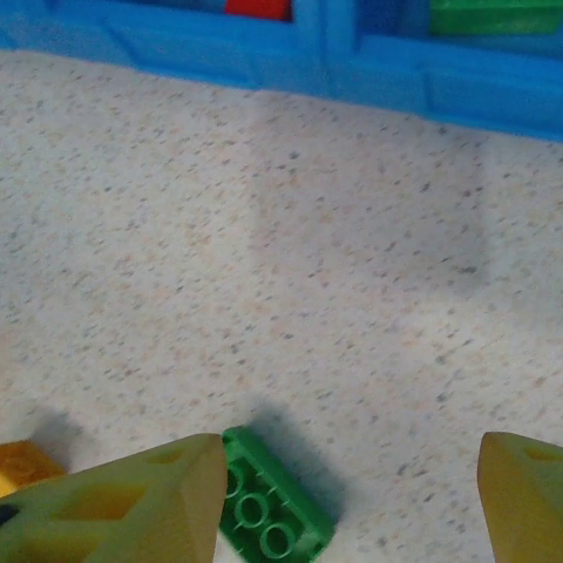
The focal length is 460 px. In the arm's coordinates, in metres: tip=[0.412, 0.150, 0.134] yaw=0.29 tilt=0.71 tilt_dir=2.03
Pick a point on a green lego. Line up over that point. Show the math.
Green lego: at (273, 522)
Spot straight below the gripper: (388, 424)
Gap right in the picture ~ -0.048 m
Gap up in the picture ~ -0.039 m
Picture right, in the arm's axes = (cos(yaw), sin(yaw)) = (cos(0.29), sin(0.29)) = (0.958, 0.286)
Picture up, in the arm's axes = (-sin(yaw), cos(yaw)) = (-0.286, 0.958)
Move = gap right * picture right + gap up * picture up = -0.048 * (0.958, 0.286) + (-0.039) * (-0.286, 0.958) = (-0.035, -0.051) m
Goal = tip + move = (0.412, 0.150) + (-0.035, -0.051) = (0.377, 0.099) m
Length of the move = sqrt((-0.035)**2 + (-0.051)**2) = 0.062 m
Lined up before the move (within 0.02 m)? 0.062 >= 0.02, so no
